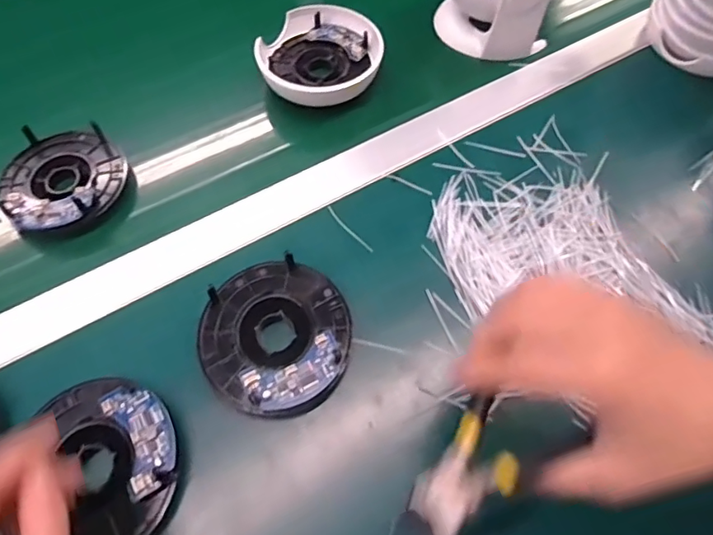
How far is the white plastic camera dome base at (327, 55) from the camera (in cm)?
50.3
